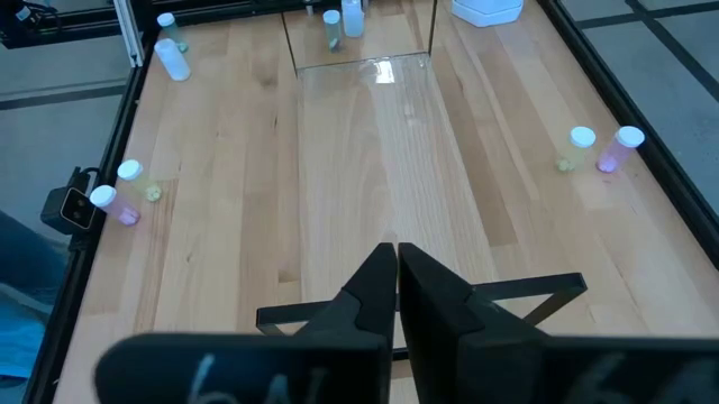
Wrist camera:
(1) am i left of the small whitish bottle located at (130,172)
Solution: No.
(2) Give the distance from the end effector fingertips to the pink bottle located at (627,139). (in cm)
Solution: ~43.8 centimetres.
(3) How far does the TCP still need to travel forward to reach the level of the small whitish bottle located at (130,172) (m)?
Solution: ~0.331 metres.
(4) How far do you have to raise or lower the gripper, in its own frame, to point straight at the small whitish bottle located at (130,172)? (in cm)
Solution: Down 7.0 centimetres.
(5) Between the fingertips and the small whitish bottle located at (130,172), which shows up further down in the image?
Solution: The fingertips.
